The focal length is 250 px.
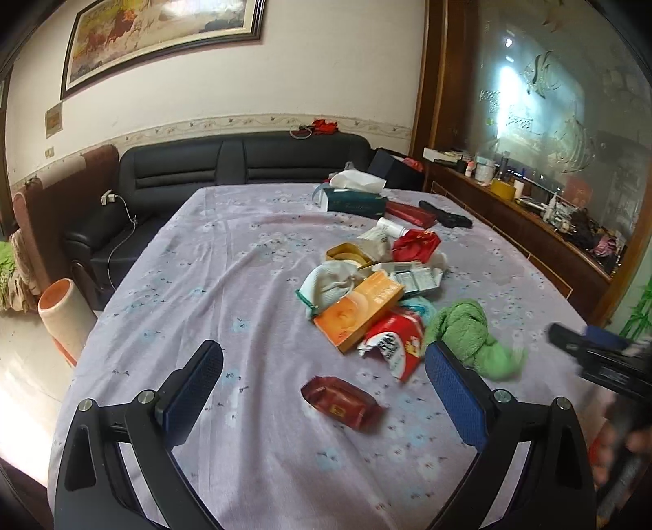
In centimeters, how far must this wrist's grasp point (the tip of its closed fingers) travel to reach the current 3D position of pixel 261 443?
13.3

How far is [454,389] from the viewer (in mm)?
79

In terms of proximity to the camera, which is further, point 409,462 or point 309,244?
point 309,244

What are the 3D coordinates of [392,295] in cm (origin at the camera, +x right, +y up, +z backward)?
(7.4, -2.6, -26.9)

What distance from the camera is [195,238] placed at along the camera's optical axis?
450 mm

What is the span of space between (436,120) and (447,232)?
1037 millimetres

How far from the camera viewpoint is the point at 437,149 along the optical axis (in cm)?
126.0

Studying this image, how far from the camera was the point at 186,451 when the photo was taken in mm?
152

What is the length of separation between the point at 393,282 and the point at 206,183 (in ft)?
4.889

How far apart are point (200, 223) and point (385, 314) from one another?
44.1cm

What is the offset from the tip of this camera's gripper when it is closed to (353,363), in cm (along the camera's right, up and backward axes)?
(3.2, -6.5, -13.1)

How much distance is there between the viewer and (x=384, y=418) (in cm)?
20.7

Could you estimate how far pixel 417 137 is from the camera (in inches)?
55.83

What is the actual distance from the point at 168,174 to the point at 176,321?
5.018ft

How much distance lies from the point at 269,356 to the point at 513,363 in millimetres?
297

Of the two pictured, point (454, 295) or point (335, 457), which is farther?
point (454, 295)

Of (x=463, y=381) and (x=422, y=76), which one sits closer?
(x=463, y=381)

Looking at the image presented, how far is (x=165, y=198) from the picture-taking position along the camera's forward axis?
1319 millimetres

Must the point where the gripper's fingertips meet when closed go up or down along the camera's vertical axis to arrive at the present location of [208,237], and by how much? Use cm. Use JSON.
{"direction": "up", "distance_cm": 10.3}

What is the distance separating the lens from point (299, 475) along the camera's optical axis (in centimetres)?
15.4

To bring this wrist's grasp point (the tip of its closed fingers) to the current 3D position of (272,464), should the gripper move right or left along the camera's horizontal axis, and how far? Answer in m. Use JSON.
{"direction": "left", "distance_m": 0.043}

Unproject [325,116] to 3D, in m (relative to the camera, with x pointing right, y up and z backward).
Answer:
(0.004, 1.102, -1.537)

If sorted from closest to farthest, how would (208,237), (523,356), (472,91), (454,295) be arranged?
(523,356) → (454,295) → (208,237) → (472,91)

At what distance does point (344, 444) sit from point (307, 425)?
1.51 inches

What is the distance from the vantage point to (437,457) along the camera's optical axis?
168mm

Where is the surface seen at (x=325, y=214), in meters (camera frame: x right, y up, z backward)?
(0.002, 0.126, -0.542)

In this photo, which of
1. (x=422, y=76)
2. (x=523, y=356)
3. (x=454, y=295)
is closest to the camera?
(x=523, y=356)
